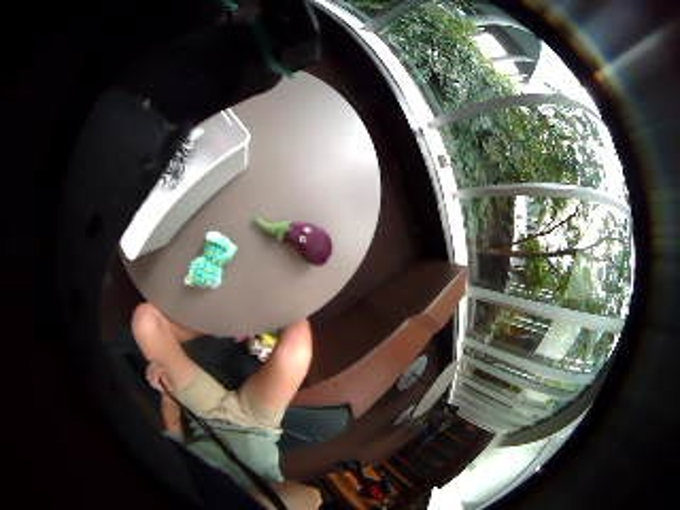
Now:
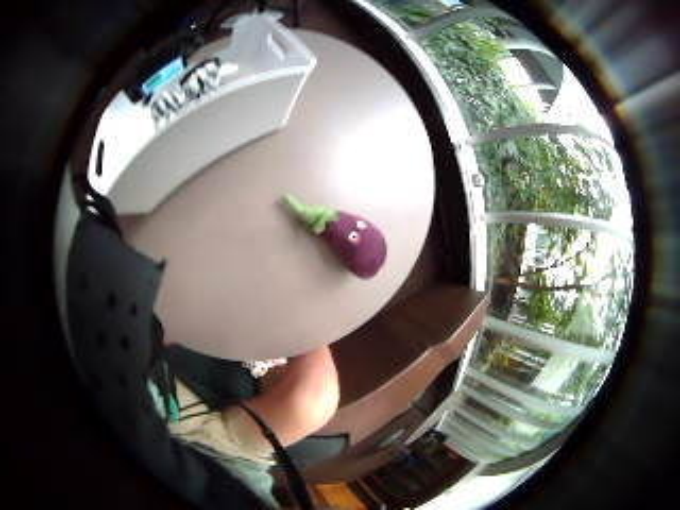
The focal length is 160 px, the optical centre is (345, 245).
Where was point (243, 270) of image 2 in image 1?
[237, 272]
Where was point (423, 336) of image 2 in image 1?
[403, 309]
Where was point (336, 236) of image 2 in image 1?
[293, 240]
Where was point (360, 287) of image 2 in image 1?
[319, 272]
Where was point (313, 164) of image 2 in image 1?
[271, 190]
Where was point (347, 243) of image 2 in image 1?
[299, 244]
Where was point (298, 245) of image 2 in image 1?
[270, 249]
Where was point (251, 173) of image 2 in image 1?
[230, 206]
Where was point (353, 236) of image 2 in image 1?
[303, 239]
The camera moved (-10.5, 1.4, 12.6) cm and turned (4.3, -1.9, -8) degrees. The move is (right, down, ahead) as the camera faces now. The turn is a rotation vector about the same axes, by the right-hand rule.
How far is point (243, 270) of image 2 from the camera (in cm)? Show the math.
Same point in image 1: (237, 272)
Lens distortion: too large to triangulate
Depth by eye ≈ 26.0 cm
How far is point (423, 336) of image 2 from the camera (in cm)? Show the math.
Same point in image 1: (403, 309)
Lens distortion: too large to triangulate
Depth by eye ≈ 74.1 cm
